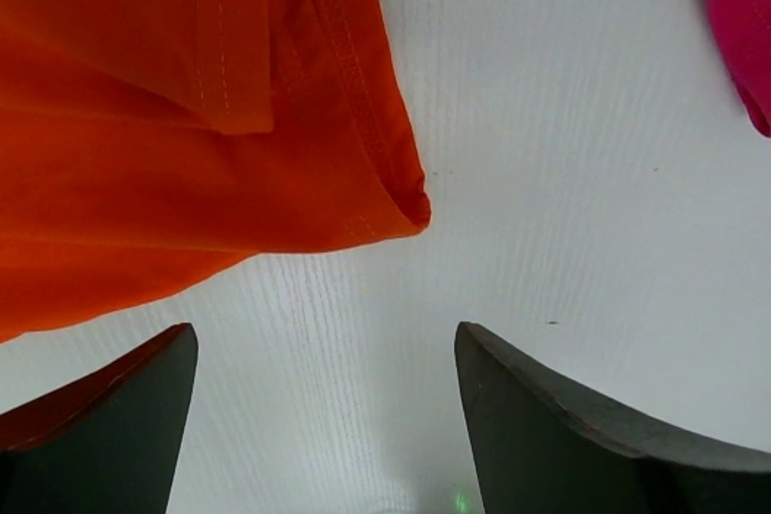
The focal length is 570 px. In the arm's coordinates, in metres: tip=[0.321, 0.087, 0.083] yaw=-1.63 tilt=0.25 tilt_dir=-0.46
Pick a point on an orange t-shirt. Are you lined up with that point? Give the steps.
Orange t-shirt: pixel (117, 107)
Where the gripper would land: (309, 221)
Gap right in the image: about -0.052 m
Gap up in the image: about 0.045 m
Image right, in the arm's axes = (cos(yaw), sin(yaw)) = (cos(-1.63), sin(-1.63)) = (-0.059, -0.998)
Image up, in the arm's axes = (-sin(yaw), cos(yaw)) = (0.998, -0.059)
Move = gap right * image right + gap up * image up = -0.052 * (-0.059, -0.998) + 0.045 * (0.998, -0.059) = (0.048, 0.049) m
New position = tip + move = (0.321, 0.087) + (0.048, 0.049) = (0.369, 0.136) m
Distance to move = sqrt(0.048^2 + 0.049^2) = 0.069 m
Lined up (within 0.02 m)? 0.069 >= 0.02, so no
